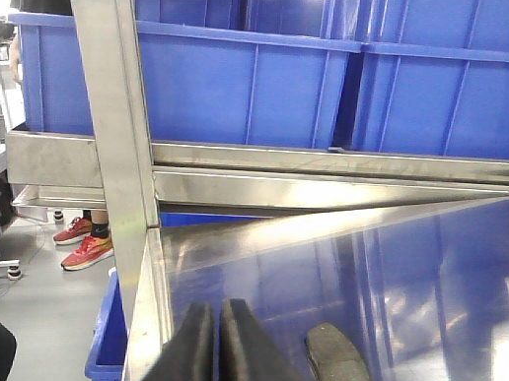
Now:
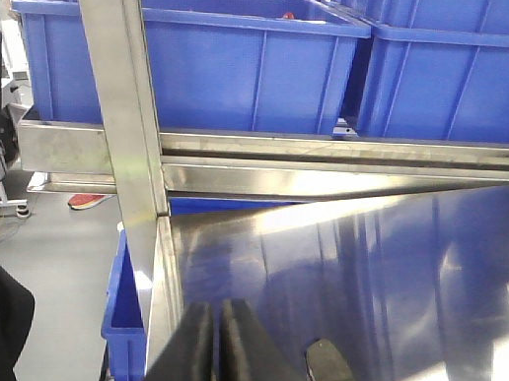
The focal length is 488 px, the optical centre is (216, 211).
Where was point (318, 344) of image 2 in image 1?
[319, 327]
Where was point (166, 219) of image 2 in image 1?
[156, 230]
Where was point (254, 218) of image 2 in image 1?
[249, 226]
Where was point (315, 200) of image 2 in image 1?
[311, 211]
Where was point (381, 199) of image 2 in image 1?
[379, 209]
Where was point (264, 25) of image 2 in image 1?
[256, 38]
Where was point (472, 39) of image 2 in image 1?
[460, 53]
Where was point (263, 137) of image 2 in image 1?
[257, 149]
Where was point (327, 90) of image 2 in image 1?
[320, 105]
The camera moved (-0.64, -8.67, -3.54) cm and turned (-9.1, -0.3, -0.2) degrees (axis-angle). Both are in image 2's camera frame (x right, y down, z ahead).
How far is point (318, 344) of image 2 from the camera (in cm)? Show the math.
Same point in image 1: (319, 327)
Lens distortion: small
Corrected for the turn = (319, 327) rotated by (9.1, 0.3, 0.2) degrees = (319, 248)
Shift in y = 248 - 344 = -96 px
Pixels from centre = 248 - 211 = 37 px
Depth = (focal length * move down - pixels from centre * move ahead) / shift = (488 * (-8.67) - 37 * (-3.54)) / (-96) = (-4230.96 - (-130.98)) / (-96) = -4099.98 / (-96) = 42.7 cm
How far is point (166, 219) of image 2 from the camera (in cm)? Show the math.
Same point in image 1: (156, 230)
Lens distortion: small
Corrected for the turn = (156, 230) rotated by (9.1, 0.3, 0.2) degrees = (158, 152)
Shift in y = 152 - 219 = -67 px
Pixels from centre = 152 - 211 = -59 px
Depth = (focal length * move down - pixels from centre * move ahead) / shift = (488 * (-8.67) - (-59) * (-3.54)) / (-67) = (-4230.96 - 208.86) / (-67) = -4439.82 / (-67) = 66.3 cm
